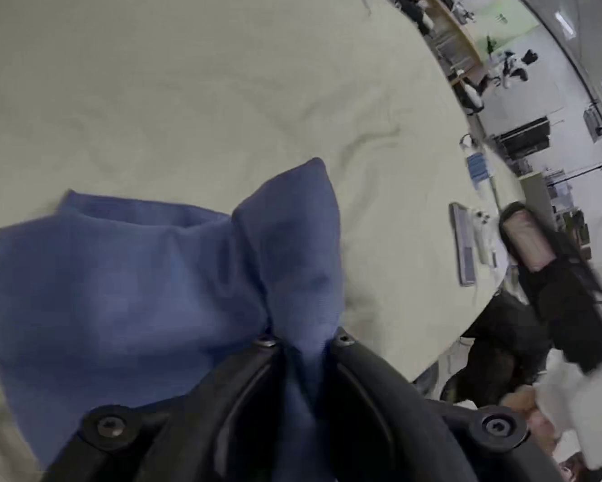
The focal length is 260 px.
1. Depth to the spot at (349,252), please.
~26 centimetres
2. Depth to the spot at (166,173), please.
~16 centimetres
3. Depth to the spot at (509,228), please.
~13 centimetres
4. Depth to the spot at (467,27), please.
~273 centimetres
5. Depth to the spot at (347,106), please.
~30 centimetres
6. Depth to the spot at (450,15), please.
~100 centimetres
